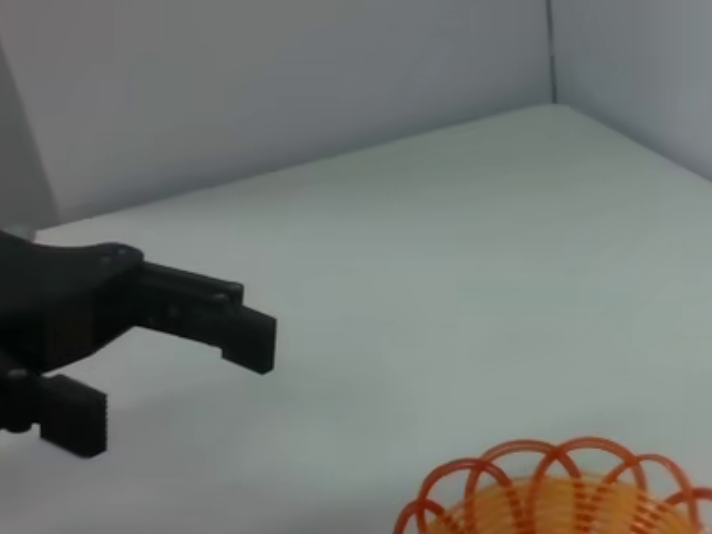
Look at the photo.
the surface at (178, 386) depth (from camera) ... 59.7 cm
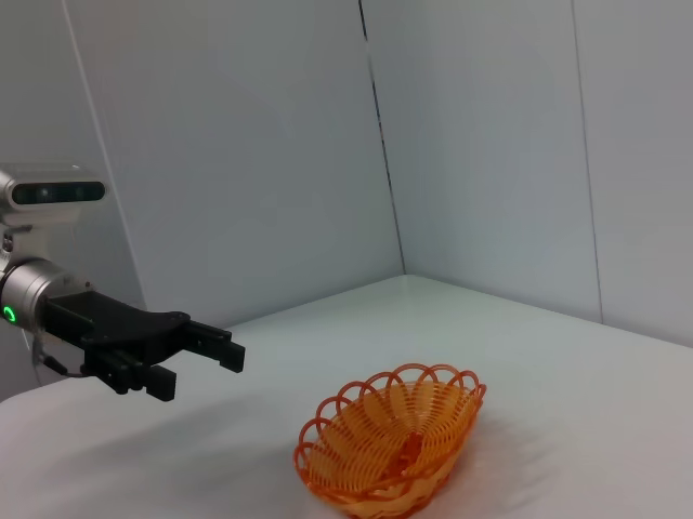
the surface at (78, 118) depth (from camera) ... 96.7 cm
